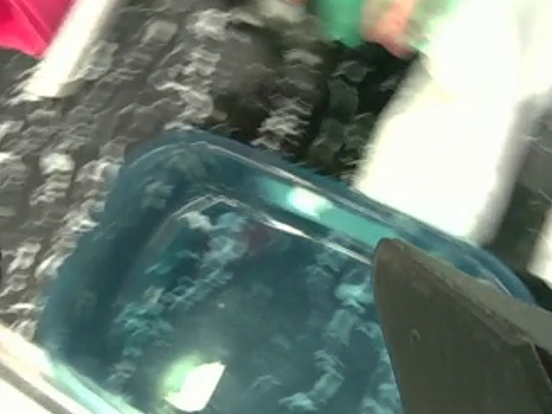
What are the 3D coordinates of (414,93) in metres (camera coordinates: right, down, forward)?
(0.130, -0.108, 0.639)

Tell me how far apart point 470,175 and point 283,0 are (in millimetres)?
241

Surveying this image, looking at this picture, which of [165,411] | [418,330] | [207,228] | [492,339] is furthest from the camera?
[207,228]

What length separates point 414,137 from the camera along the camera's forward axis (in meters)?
0.62

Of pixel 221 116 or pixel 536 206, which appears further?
pixel 221 116

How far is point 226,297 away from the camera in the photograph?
612mm

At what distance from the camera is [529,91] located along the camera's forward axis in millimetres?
602

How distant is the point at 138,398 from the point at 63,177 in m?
0.25

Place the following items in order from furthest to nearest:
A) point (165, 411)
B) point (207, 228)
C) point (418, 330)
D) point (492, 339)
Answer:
point (207, 228) > point (165, 411) > point (418, 330) > point (492, 339)

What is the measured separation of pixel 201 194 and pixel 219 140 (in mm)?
81

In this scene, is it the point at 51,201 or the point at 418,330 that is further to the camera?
the point at 51,201

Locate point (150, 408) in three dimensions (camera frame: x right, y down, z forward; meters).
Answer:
(-0.113, 0.179, 0.591)

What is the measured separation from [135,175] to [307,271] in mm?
176

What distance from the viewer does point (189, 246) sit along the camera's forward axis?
63.5cm

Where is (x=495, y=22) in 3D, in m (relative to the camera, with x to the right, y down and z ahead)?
(0.122, -0.104, 0.380)

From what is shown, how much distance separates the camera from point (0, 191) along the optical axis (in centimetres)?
70.2

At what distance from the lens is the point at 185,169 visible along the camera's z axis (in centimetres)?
59.5

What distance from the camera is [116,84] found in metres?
0.72

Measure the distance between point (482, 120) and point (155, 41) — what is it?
1.169ft

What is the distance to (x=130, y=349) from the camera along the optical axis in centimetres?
60.5

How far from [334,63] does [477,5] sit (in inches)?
11.96

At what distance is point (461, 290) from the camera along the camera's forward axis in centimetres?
10.9

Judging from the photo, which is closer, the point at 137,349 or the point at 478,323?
the point at 478,323
